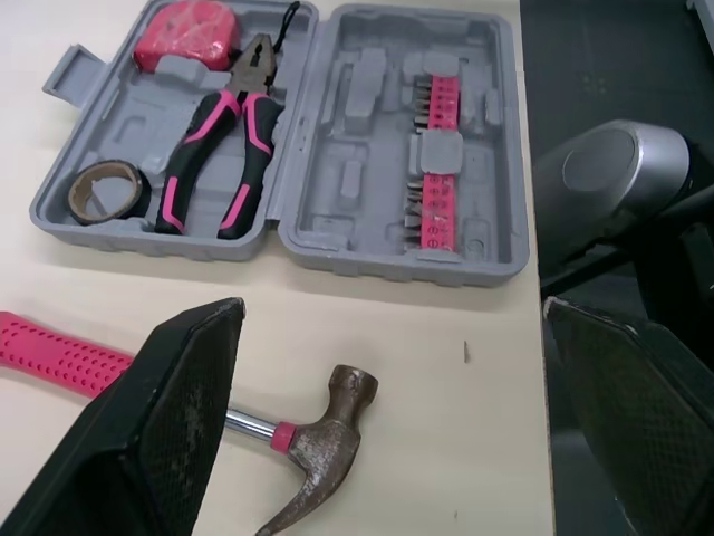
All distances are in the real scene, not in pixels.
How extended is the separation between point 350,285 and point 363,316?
1.7cm

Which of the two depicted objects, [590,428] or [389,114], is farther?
[389,114]

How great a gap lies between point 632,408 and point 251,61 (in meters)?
0.27

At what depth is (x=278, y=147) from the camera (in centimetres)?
23.2

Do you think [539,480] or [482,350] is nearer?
[539,480]

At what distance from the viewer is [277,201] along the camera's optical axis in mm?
216

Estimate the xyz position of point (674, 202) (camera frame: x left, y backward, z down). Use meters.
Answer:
(-0.234, -0.319, -0.047)

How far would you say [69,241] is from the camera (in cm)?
22.1

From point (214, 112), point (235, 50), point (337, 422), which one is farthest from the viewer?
point (235, 50)

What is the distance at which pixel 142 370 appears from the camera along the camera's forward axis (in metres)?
0.07

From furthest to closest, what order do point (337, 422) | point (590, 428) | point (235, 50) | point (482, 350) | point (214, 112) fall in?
point (235, 50) > point (214, 112) > point (482, 350) > point (337, 422) > point (590, 428)

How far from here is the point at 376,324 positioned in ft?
0.69

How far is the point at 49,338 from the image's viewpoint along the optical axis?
0.635 ft

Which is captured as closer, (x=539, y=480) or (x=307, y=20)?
(x=539, y=480)

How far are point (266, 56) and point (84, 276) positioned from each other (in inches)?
6.52

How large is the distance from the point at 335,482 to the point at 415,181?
5.70 inches

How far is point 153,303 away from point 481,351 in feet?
0.53

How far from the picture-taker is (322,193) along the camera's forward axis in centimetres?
23.2

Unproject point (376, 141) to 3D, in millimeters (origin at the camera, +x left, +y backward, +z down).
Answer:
(-12, -251, -72)

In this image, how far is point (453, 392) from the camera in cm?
19.6

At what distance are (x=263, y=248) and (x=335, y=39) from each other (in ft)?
0.47

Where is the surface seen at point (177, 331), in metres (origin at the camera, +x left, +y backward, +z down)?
(0.030, -0.075, 0.011)

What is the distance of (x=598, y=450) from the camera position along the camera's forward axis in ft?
0.26
